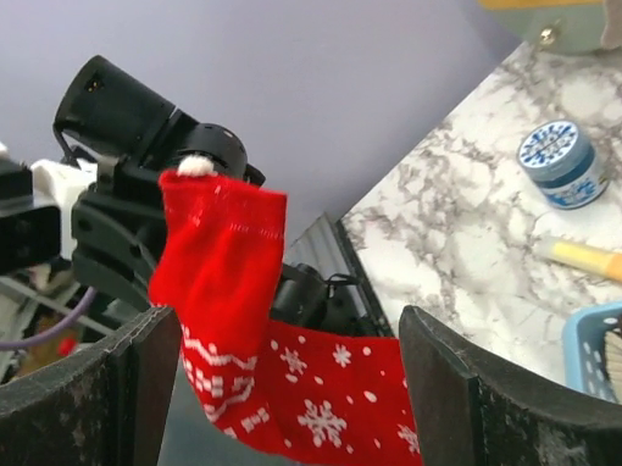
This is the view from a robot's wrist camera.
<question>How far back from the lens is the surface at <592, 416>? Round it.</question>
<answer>6 cm.</answer>
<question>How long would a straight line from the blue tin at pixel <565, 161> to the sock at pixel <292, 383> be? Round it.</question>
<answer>37 cm.</answer>
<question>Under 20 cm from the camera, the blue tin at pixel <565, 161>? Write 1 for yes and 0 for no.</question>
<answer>0</answer>
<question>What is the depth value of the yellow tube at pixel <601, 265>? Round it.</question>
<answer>43 cm.</answer>
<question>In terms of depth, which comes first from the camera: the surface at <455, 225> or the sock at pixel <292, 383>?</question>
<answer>The sock at pixel <292, 383>.</answer>
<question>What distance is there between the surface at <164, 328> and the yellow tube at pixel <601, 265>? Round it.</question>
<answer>42 cm.</answer>
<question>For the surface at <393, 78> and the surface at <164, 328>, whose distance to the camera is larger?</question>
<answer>The surface at <393, 78>.</answer>
